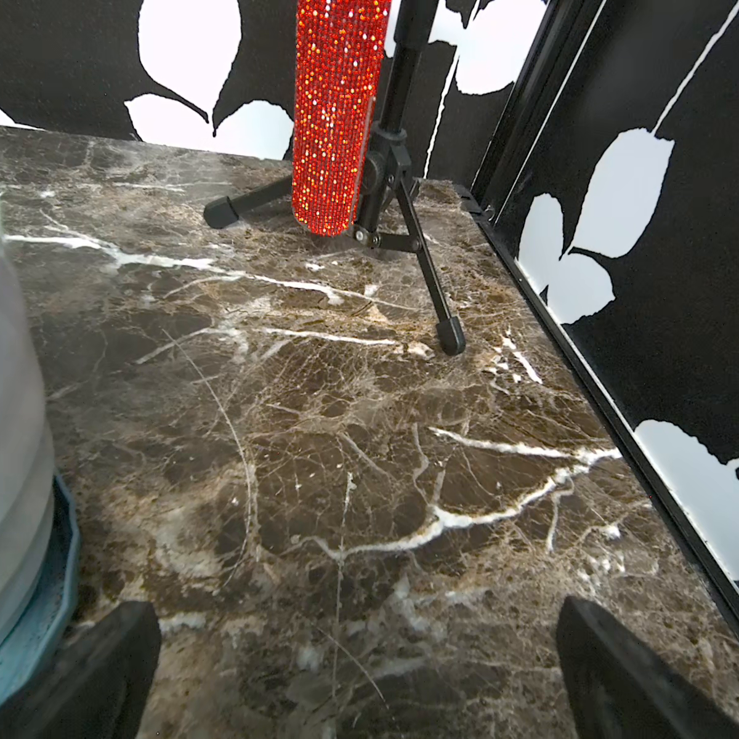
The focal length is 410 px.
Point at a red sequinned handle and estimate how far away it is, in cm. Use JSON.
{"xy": [339, 26], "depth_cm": 16.4}
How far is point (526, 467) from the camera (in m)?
0.223
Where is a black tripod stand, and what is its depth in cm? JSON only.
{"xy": [388, 180], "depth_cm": 25.8}
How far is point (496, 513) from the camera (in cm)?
20.2
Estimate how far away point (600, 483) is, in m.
0.227
